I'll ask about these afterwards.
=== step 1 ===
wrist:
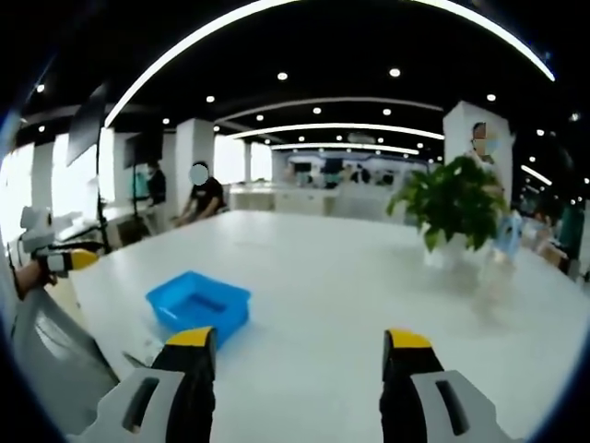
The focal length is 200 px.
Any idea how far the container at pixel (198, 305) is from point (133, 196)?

1.76 meters

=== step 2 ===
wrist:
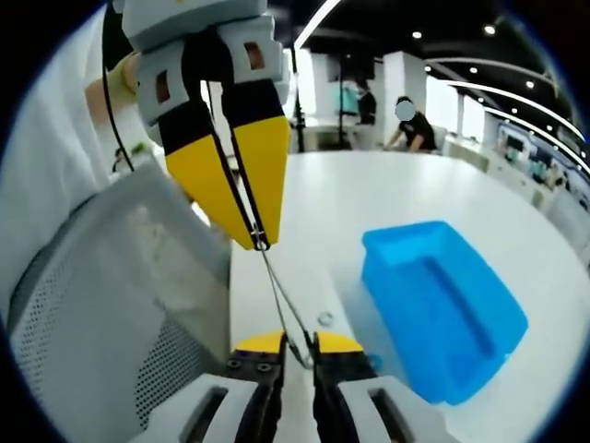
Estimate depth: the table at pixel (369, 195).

0.37 meters

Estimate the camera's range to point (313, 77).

2.97 meters

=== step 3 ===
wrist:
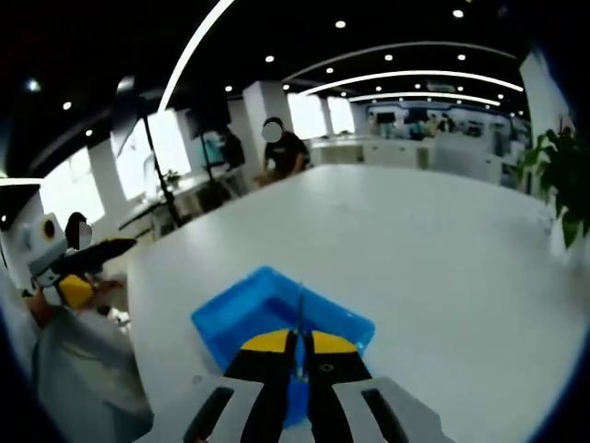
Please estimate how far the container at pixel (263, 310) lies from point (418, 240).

0.30 meters

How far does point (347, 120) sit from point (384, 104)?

1.44 meters

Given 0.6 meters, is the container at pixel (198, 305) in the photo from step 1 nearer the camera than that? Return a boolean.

true

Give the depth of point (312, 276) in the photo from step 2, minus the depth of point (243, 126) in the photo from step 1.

-4.31 meters

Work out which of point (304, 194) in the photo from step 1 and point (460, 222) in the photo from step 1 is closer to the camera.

point (460, 222) in the photo from step 1

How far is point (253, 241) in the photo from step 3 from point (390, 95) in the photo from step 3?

5.96 meters

